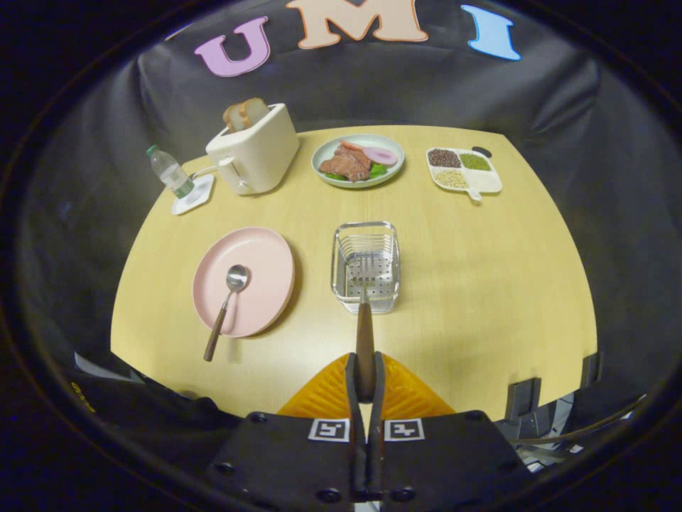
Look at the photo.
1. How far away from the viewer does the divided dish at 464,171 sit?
416 millimeters
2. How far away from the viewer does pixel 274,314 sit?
320 millimeters
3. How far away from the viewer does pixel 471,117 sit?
514 millimeters
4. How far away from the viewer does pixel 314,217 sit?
435 millimeters
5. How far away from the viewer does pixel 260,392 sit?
287 millimeters
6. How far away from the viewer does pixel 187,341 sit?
348 millimeters
